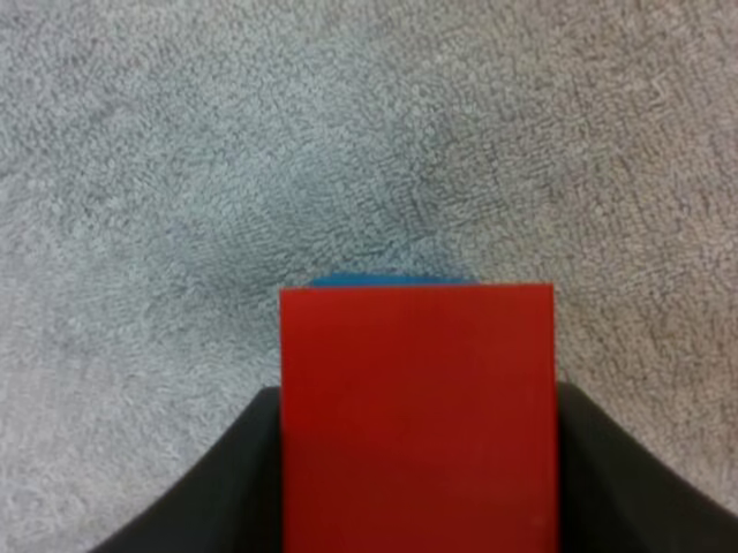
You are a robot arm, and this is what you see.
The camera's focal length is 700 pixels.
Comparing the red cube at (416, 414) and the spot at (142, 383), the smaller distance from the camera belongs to the red cube at (416, 414).
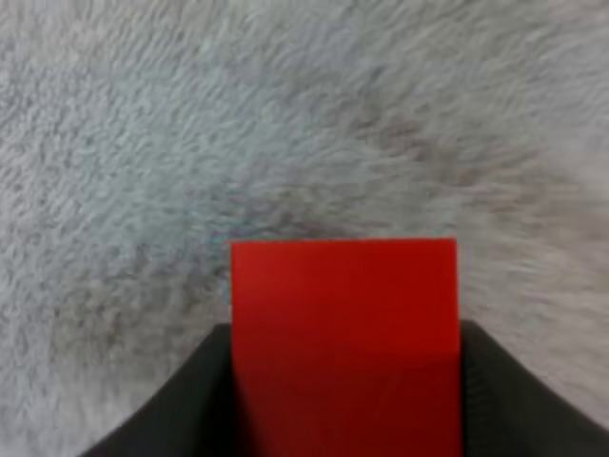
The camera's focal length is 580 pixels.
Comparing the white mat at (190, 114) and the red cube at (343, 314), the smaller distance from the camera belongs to the red cube.
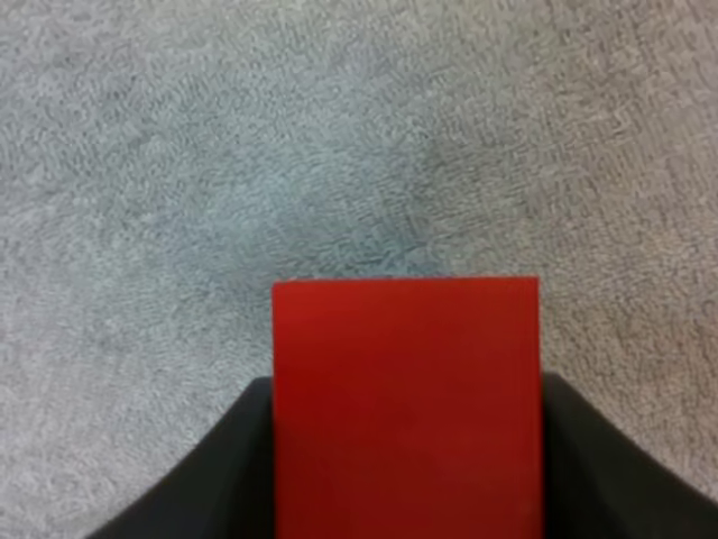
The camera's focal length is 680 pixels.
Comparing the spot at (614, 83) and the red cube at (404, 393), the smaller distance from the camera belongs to the red cube at (404, 393).
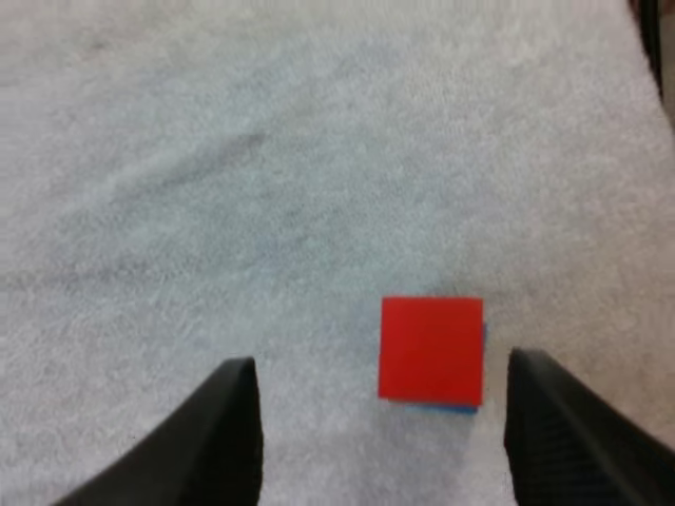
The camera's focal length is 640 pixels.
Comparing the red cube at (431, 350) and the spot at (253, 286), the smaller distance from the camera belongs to the red cube at (431, 350).
